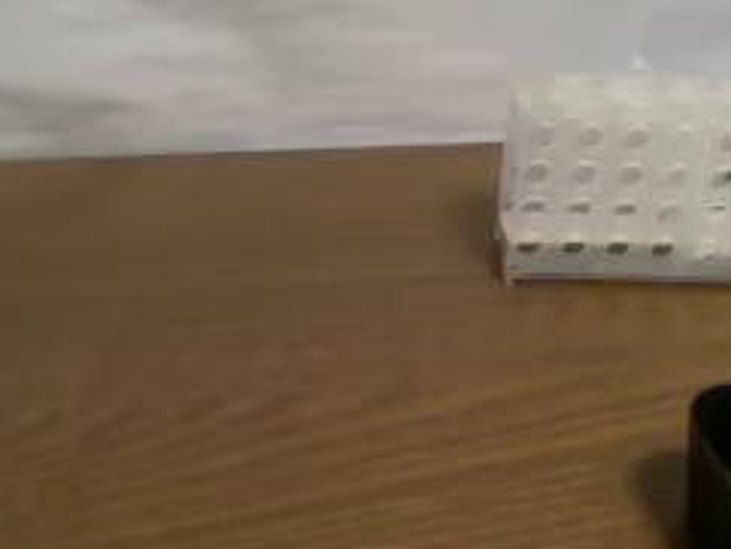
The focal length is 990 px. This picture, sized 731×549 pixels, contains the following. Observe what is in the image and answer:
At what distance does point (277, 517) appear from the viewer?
13.94 inches

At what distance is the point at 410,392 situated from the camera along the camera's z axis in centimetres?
42.1

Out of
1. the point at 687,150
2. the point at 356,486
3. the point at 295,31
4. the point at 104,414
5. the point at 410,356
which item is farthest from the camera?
the point at 295,31

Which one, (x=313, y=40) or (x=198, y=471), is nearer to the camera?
(x=198, y=471)

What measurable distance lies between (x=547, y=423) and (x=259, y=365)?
0.126 meters

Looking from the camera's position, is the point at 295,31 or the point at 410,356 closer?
the point at 410,356

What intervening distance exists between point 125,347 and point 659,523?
23.8 centimetres

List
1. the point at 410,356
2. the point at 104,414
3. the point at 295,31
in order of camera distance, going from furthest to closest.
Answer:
the point at 295,31
the point at 410,356
the point at 104,414

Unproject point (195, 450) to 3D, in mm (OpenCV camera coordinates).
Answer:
(-67, 69, 383)

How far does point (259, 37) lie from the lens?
1.968ft

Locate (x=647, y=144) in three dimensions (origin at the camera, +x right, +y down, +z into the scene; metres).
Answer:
(0.134, -0.062, 0.473)

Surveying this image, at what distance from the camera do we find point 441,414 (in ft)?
1.342

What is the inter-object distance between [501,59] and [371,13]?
0.296 ft

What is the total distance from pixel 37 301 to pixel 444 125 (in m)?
0.294

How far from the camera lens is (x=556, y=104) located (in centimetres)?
47.1

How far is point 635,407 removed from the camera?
16.32 inches

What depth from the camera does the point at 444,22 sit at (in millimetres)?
612

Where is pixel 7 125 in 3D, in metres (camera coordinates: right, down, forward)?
(-0.222, -0.092, 0.604)

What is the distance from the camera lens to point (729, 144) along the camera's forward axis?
0.476 meters

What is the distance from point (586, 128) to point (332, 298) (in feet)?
0.480

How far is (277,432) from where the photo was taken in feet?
1.299

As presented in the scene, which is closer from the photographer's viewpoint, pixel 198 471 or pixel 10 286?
pixel 198 471

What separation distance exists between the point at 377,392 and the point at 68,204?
0.804ft
